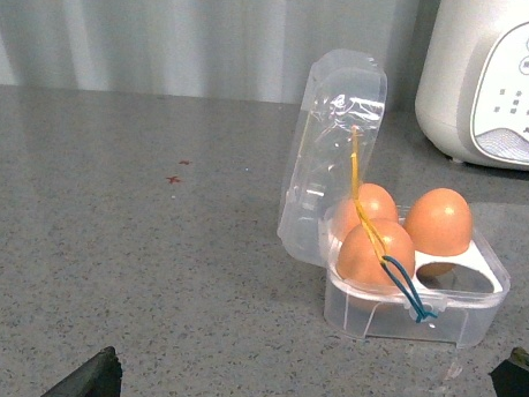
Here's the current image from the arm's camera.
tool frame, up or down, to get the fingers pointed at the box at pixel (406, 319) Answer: down
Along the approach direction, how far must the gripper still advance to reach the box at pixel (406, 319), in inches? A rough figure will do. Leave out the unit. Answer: 5
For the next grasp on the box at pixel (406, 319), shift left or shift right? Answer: right
